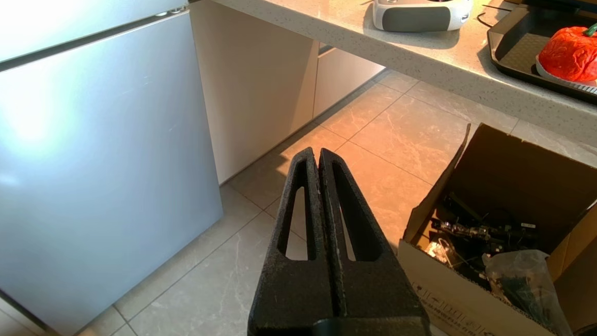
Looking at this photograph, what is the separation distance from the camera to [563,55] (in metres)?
0.430

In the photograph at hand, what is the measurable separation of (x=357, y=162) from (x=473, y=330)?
2.476ft

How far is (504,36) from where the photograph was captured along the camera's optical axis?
1.606 feet

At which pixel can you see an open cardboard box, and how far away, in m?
[499,273], 0.833 m

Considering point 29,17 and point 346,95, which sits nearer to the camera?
point 29,17

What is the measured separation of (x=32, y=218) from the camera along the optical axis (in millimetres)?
665

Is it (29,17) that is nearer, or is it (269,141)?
(29,17)

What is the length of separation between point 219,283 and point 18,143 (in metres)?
0.675

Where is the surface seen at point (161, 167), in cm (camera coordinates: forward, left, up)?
(86.8, 36.2, 0.2)

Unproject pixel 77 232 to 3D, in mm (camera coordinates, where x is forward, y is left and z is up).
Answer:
(762, 521, -152)

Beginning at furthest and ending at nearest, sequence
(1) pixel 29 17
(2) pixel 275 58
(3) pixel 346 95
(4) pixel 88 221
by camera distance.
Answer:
1. (3) pixel 346 95
2. (2) pixel 275 58
3. (4) pixel 88 221
4. (1) pixel 29 17

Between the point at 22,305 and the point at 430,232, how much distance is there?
1166 millimetres

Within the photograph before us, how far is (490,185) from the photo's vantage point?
1.091m

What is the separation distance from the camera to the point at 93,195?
0.751m

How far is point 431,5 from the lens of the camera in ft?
1.652

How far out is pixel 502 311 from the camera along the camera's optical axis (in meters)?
0.765

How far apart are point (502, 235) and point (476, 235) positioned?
0.099 meters

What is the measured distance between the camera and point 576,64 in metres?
0.427

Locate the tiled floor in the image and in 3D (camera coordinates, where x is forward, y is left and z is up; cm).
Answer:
(371,137), at (155.1, -33.2, 14.0)

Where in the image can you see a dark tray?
(509, 45)
